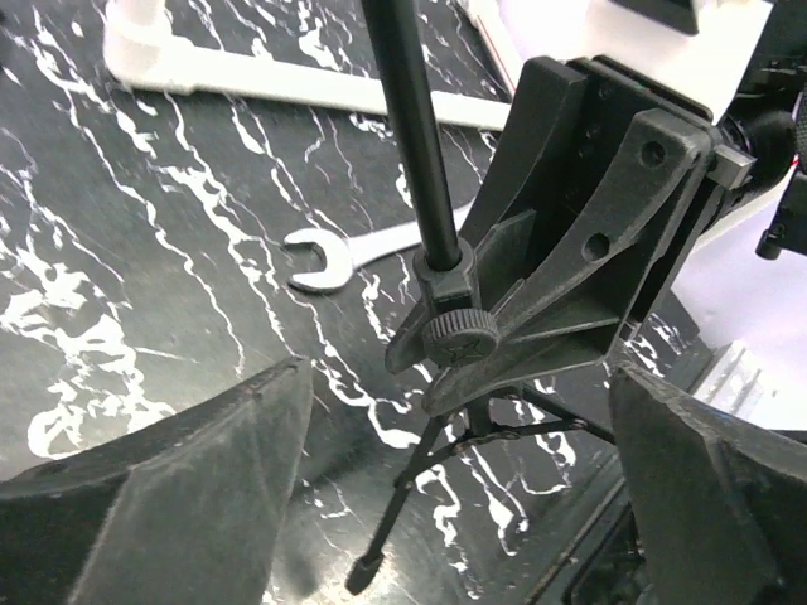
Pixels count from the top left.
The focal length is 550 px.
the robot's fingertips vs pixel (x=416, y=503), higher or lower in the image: Higher.
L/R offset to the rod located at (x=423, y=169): Left 0.8 cm.
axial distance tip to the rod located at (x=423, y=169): 2.5 cm.
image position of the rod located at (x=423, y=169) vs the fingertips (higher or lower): Higher.
